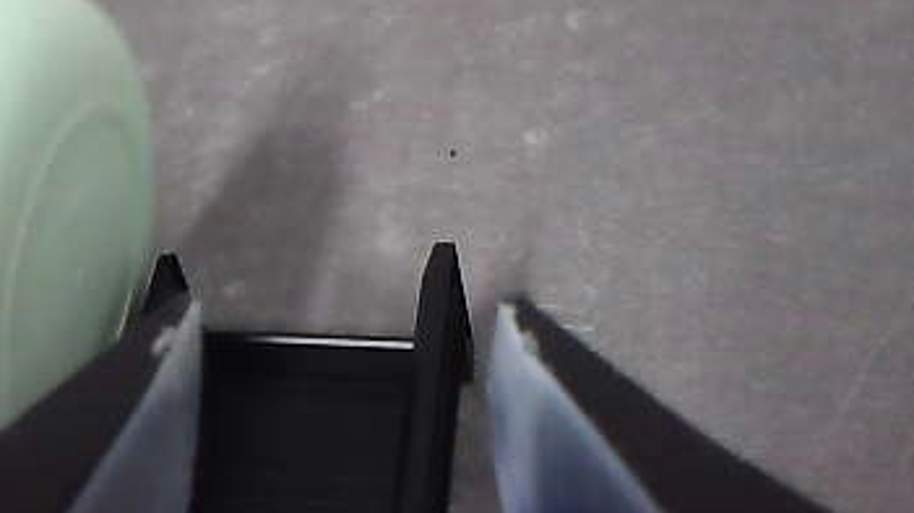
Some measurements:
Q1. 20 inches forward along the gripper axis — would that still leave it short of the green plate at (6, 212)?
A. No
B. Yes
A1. A

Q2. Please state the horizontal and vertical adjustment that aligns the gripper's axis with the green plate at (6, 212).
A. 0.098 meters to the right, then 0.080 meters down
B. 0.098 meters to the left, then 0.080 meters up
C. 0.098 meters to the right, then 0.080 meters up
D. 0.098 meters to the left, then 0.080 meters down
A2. D

